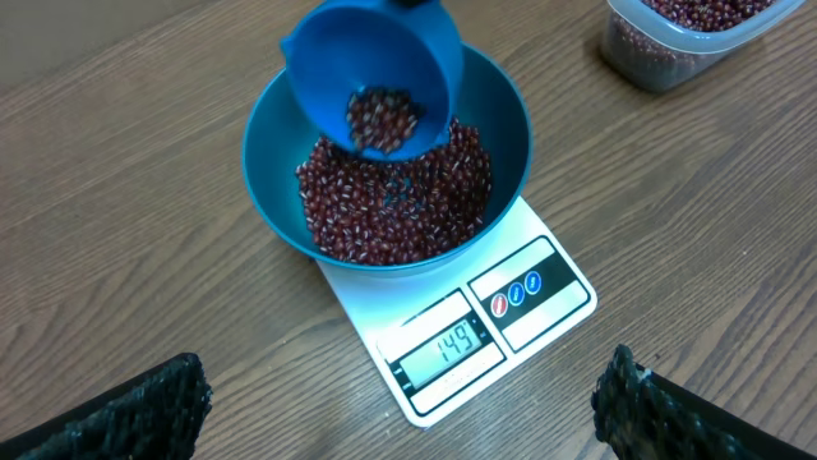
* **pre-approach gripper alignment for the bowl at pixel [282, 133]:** Left: 84 mm and up: 10 mm
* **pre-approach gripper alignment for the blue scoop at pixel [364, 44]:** Left: 22 mm and up: 65 mm
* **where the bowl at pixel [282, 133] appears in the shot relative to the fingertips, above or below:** Above
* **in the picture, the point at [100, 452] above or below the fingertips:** Below
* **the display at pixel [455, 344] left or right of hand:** Right
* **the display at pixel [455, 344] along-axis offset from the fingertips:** 141 mm
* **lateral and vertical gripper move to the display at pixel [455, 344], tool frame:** Right: 30 mm and down: 114 mm
